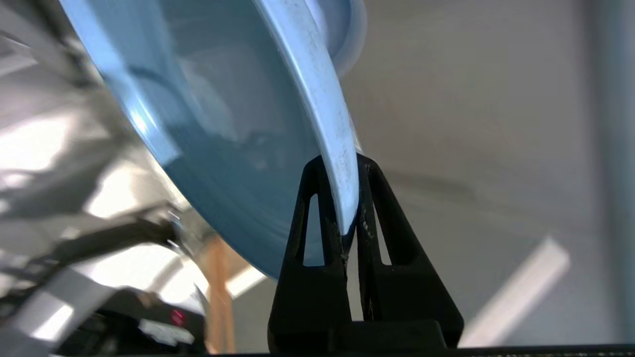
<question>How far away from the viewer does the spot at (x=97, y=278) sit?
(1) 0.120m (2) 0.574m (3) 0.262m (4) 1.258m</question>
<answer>(2) 0.574m</answer>
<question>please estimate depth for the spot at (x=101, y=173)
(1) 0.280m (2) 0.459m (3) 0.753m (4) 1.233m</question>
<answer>(3) 0.753m</answer>
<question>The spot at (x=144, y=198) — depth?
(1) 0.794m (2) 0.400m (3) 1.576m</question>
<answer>(1) 0.794m</answer>
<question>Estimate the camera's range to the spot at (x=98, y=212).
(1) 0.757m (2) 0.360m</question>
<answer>(1) 0.757m</answer>
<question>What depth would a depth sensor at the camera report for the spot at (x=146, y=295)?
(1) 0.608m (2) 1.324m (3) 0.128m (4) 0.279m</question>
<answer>(1) 0.608m</answer>
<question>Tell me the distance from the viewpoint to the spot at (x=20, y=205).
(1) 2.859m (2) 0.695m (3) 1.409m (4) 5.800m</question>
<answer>(2) 0.695m</answer>
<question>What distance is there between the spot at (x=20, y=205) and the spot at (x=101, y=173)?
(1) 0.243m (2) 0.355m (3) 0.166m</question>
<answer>(3) 0.166m</answer>
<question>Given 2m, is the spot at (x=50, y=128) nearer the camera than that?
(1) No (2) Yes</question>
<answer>(2) Yes</answer>
